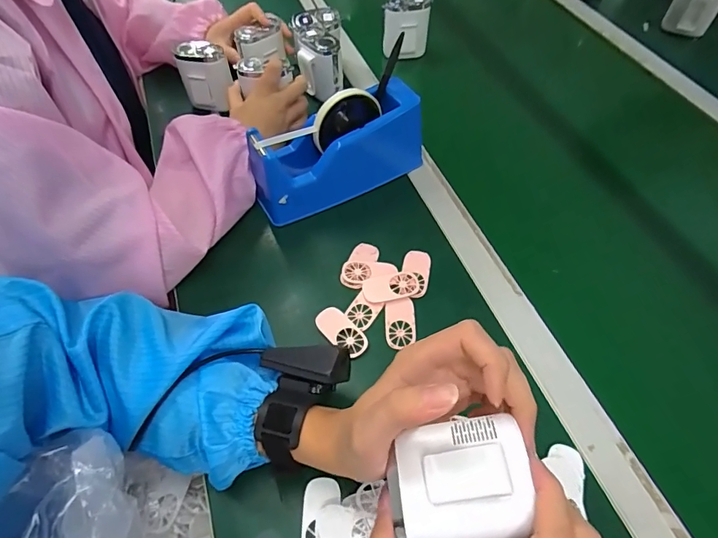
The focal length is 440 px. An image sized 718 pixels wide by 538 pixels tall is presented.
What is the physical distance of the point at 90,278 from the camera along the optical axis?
1.305 feet

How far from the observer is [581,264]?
94.1 cm

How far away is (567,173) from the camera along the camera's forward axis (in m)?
0.878

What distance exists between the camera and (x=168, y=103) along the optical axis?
0.652 m

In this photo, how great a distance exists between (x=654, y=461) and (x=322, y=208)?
78.0 centimetres

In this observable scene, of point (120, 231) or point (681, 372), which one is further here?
point (681, 372)

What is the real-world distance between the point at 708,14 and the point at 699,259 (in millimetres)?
417

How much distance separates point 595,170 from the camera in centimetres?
89.4

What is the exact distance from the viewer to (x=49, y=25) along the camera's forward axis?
40.9 centimetres

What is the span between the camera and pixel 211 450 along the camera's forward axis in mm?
308

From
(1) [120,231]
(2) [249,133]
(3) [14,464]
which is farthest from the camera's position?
(2) [249,133]

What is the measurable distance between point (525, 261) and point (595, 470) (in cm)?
67.0

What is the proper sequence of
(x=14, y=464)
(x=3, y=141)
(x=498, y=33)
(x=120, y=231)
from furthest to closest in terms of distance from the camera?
(x=498, y=33) → (x=120, y=231) → (x=3, y=141) → (x=14, y=464)

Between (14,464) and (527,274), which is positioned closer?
(14,464)

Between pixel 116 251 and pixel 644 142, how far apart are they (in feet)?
3.186

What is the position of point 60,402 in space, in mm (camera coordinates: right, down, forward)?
(-213, 95, 313)

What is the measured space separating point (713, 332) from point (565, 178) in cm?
38.4

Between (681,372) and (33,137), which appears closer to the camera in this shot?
(33,137)

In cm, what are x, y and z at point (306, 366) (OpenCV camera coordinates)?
(-4.0, 7.5, 33.9)

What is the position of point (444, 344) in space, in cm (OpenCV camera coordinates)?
(5.1, 4.5, 26.1)

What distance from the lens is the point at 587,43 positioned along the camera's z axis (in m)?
0.920

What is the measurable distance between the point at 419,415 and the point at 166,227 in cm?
32.3

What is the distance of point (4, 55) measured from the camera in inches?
13.19
